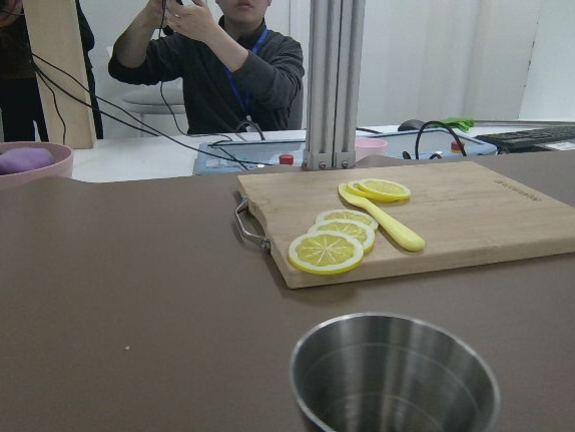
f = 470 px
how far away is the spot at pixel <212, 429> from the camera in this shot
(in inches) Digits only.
9.2
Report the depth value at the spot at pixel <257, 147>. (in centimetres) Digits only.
103.7
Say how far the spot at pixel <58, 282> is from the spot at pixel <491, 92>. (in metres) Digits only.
2.457
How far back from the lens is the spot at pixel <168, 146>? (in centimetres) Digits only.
114.6
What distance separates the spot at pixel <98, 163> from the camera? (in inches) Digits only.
39.7
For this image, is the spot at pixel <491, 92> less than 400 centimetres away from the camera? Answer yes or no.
Yes.
